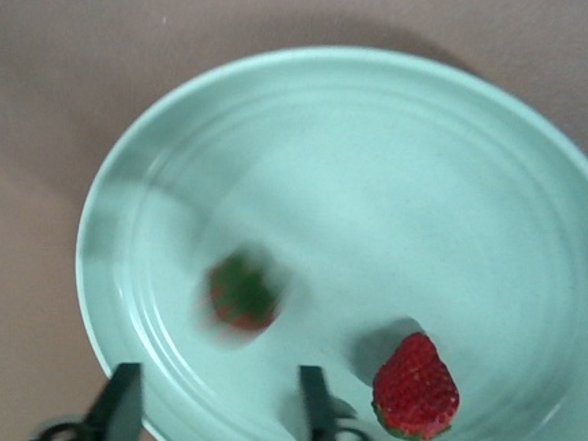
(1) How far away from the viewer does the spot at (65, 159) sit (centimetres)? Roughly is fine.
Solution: 21 cm.
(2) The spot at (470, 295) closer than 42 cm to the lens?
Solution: yes
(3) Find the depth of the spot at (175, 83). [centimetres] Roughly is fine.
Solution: 19 cm or so.
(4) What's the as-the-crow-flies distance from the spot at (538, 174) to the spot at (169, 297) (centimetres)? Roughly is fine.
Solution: Roughly 15 cm in a straight line.
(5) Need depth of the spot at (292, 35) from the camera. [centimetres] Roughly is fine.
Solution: 18 cm from the camera.
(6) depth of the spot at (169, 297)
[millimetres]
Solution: 223 mm.
